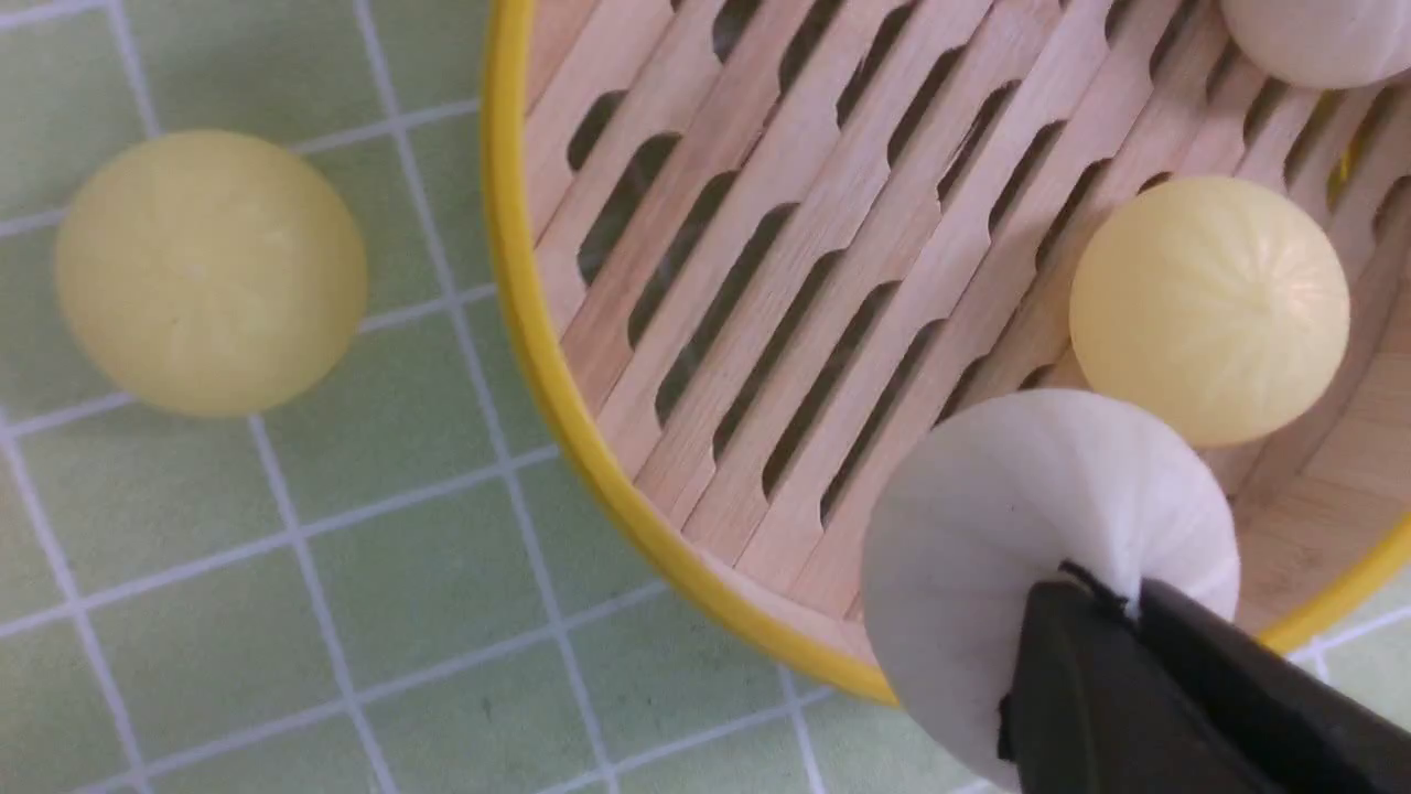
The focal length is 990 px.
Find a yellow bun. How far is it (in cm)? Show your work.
Pixel: (207, 263)
Opposite edges: (211, 131), (211, 416)
Size in pixels = 416 - 131 = 285 px
True size ≈ 5.5 cm
Depth = focal length × true size / size in pixels = 990 × 5.5 / 285 = 19.1 cm
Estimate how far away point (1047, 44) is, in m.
0.226
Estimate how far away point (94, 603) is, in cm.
22.3
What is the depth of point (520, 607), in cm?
24.1
